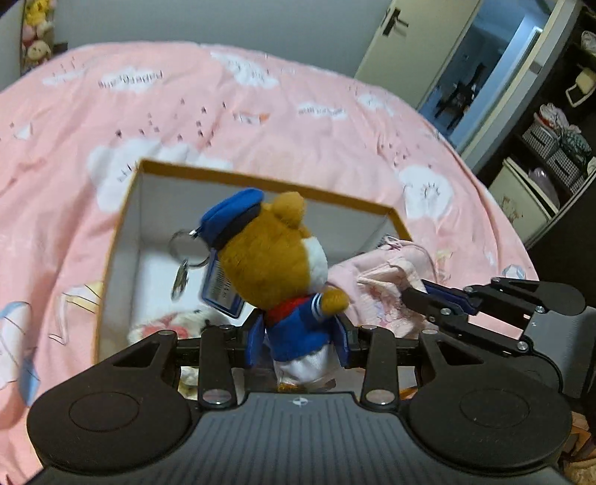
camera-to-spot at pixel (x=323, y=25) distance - 1.52 meters.
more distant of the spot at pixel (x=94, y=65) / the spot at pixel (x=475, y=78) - The spot at pixel (x=475, y=78).
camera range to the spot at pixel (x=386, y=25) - 1.49 meters.
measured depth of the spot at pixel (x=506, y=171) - 1.62 meters.
